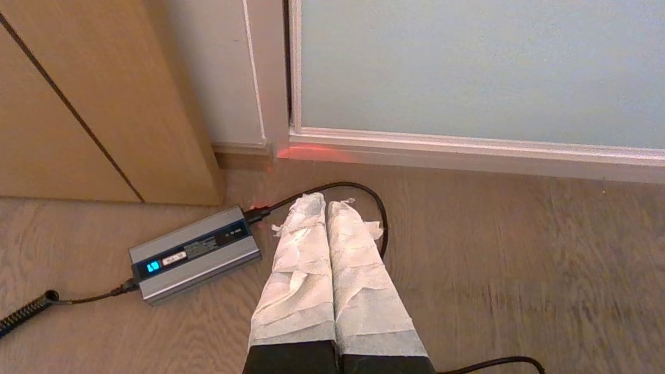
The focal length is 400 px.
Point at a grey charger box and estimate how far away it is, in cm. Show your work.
Location: (202, 250)
Opposite edges: (135, 279), (250, 231)
Span in the image = √((250 − 135)² + (279 − 231)²) = 125 px
Physical span ≈ 21.4 cm
Depth = focal length × physical span / span in the image = 400 × 21.4 / 125 = 68.5 cm
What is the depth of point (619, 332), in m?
0.682
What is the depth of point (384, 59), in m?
0.609
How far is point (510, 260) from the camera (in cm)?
73.8
